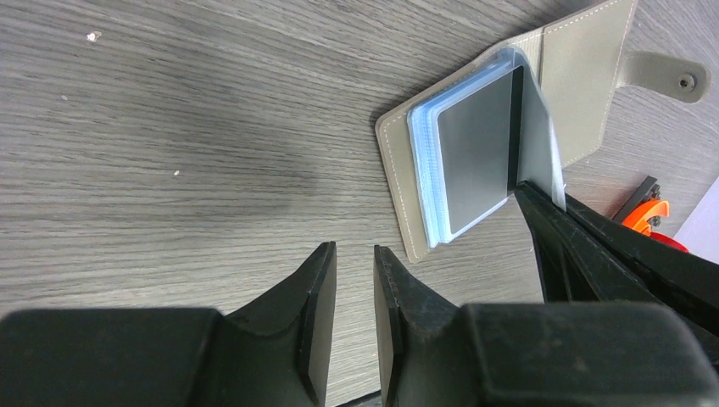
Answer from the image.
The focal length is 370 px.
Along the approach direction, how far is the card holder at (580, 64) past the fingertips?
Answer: approximately 11.1 centimetres
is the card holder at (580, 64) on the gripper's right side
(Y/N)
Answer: Y
